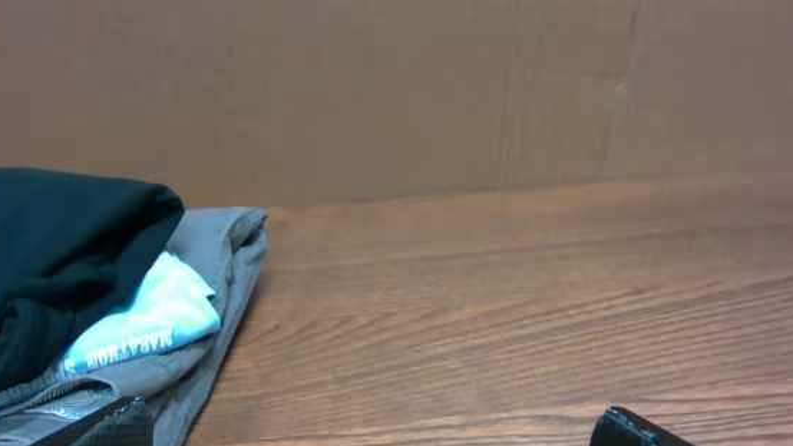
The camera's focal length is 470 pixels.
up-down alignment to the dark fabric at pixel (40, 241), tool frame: 4.2 cm down
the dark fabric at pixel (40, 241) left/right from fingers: 20.6 cm to the left
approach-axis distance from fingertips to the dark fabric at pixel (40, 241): 18.8 cm
